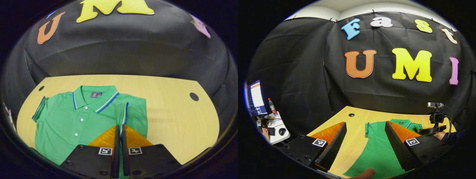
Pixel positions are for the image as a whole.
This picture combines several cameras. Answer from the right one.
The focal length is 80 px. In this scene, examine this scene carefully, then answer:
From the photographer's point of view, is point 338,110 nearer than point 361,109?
No

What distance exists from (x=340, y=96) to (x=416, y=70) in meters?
0.794

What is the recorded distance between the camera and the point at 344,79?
80.3 cm

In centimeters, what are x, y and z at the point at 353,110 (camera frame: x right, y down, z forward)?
(-3.5, 22.6, 74.1)

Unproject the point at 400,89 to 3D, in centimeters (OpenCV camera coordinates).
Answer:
(34.7, 0.2, 57.6)

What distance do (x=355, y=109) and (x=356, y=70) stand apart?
42.4 centimetres

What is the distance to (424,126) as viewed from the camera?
0.356 metres

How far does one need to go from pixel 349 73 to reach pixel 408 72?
0.532m

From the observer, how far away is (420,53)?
43.5 centimetres

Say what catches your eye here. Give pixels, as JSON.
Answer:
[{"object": "bottle", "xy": [272, 107]}, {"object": "shirt", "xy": [377, 151]}, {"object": "monitor", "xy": [256, 98]}, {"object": "side table", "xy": [277, 135]}]

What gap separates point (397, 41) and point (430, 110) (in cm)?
78.1

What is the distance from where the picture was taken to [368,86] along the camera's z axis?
70.0 cm

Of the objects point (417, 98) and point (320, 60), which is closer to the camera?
point (417, 98)

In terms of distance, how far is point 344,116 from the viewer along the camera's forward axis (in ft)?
2.102

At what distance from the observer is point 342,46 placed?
2.513ft

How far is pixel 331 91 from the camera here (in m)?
0.884

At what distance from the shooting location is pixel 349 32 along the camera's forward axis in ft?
2.287

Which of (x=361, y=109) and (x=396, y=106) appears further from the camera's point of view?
(x=361, y=109)
